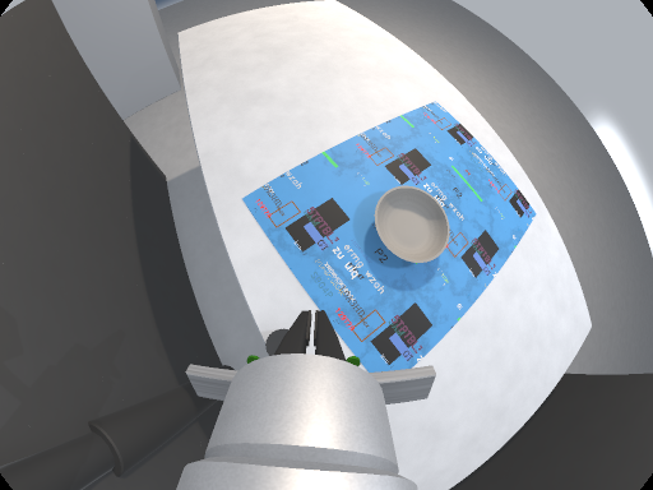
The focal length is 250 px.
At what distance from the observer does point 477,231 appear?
0.304 meters

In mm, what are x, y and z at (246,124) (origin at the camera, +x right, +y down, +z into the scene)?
(-120, -181, 329)

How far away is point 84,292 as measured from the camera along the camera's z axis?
27.9 cm

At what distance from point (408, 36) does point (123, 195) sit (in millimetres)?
2460

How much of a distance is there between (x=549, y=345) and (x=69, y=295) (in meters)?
0.774

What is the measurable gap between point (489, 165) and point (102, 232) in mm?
785

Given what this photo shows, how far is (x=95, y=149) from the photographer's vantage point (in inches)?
15.99

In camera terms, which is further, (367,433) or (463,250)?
(463,250)

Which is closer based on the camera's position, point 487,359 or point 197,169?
point 487,359

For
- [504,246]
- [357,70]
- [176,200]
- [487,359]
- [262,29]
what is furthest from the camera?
[176,200]

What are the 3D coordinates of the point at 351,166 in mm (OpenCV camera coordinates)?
(33, -104, 316)

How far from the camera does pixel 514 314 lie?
0.892 ft

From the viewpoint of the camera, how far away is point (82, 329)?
0.787 feet

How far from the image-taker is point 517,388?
0.238 meters

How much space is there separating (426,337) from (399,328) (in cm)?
3.6

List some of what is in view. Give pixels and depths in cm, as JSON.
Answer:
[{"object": "bowl", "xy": [412, 223], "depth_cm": 29.3}]

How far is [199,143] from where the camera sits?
1.028 ft

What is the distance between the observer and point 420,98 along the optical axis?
0.382 meters
